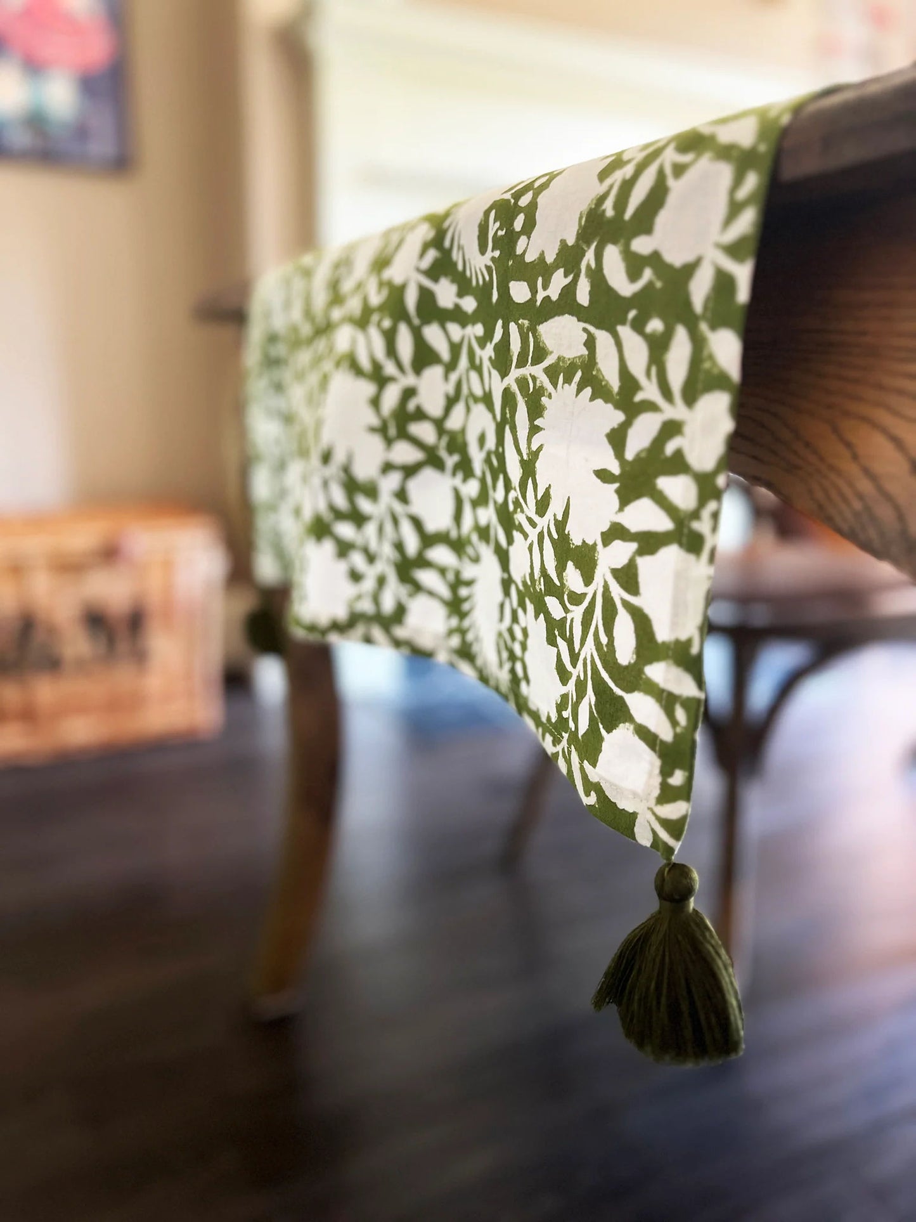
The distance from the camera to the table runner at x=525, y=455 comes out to 56.1 centimeters.
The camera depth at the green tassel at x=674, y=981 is 48.7 centimeters.
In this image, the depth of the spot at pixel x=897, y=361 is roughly 45.2 centimeters.
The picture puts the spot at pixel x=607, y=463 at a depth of 49.7 centimeters.
